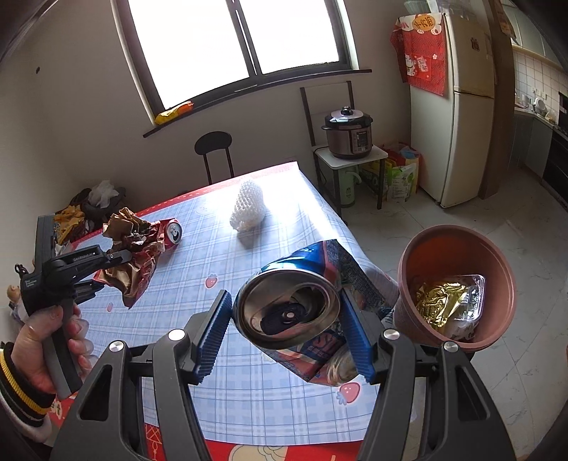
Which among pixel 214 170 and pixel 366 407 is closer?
pixel 366 407

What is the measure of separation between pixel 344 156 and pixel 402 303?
1.044 meters

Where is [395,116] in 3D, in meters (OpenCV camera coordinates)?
(0.873, -0.929, 1.351)

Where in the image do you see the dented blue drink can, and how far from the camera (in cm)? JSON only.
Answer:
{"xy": [302, 312], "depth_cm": 10.4}

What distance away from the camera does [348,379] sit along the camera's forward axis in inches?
4.05

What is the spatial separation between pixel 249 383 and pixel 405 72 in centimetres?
180.3

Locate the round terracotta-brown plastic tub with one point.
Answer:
(497, 259)

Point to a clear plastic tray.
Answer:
[469,301]

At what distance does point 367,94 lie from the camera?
123.0 cm

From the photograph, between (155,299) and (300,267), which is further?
(155,299)

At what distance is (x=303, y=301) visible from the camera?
0.106m

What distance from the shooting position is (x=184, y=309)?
340mm

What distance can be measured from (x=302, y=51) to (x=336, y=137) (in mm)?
752

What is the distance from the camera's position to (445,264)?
0.382 meters

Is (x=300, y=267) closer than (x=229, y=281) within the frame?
Yes

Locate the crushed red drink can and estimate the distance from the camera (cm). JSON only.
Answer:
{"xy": [171, 232], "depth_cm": 45.7}

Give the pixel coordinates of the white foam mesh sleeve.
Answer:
(249,207)

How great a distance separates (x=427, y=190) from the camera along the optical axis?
1383 millimetres

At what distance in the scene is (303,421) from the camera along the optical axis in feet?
0.596

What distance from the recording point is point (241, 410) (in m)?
0.204

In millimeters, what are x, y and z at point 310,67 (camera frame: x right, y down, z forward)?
(188, -1162, 1175)

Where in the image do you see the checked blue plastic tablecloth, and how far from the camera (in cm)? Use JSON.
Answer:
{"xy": [213, 262], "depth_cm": 40.4}

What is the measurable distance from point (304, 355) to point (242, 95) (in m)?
1.389
